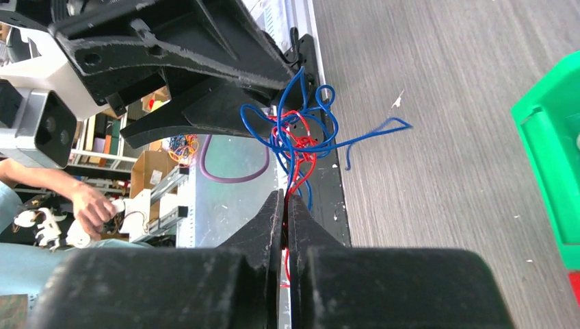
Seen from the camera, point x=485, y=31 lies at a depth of 28.1 centimeters.
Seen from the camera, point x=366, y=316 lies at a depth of 3.0 centimeters.
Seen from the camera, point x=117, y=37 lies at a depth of 15.0 centimeters.
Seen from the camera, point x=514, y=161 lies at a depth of 24.9 centimeters.
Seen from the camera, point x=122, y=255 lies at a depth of 3.4 centimeters.
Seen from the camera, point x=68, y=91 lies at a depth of 18.7 centimeters.
